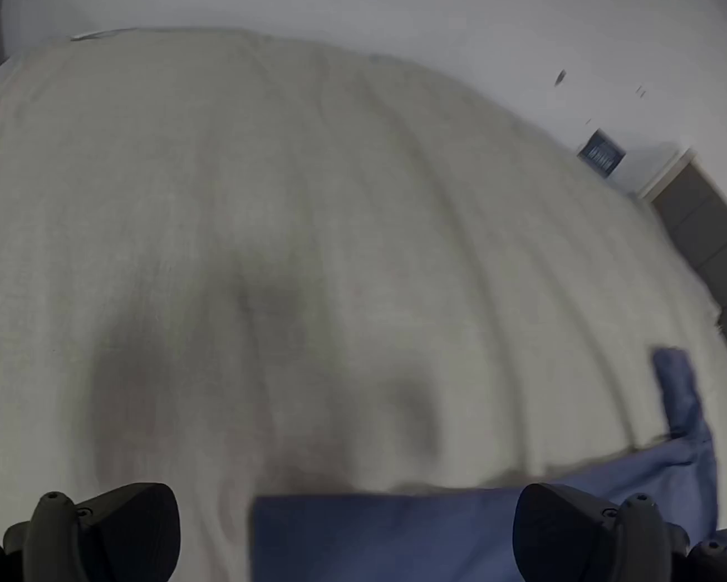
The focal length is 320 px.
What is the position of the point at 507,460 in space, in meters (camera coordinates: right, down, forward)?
(0.082, 0.091, 0.148)

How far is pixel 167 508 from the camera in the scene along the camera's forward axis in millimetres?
64

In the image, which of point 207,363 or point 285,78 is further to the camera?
point 285,78

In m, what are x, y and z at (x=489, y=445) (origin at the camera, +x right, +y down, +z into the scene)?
(0.069, 0.081, 0.149)

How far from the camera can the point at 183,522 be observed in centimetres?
8.6

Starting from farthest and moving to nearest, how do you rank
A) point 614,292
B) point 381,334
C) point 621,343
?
1. point 614,292
2. point 621,343
3. point 381,334

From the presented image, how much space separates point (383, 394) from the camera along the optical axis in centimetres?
14.6

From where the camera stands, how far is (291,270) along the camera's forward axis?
168mm

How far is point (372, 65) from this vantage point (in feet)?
1.590

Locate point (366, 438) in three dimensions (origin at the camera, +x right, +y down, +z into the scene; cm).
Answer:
(0.2, 6.5, 13.0)

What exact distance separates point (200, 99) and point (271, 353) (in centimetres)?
27.3

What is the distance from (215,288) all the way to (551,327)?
0.239 m

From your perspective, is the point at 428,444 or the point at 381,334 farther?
the point at 381,334

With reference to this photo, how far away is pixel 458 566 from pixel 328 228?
0.201 m

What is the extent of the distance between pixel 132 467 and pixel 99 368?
47mm

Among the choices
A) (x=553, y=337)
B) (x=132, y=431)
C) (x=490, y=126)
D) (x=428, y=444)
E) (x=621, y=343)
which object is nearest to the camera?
(x=132, y=431)

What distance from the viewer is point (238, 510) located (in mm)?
96

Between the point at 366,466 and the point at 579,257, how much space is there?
344mm

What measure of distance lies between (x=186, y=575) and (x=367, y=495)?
3.30 inches

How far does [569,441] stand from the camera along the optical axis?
0.171m

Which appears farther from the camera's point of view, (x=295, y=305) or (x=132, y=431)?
(x=295, y=305)

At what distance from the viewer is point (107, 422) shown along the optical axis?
95mm

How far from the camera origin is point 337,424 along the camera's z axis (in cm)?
13.0
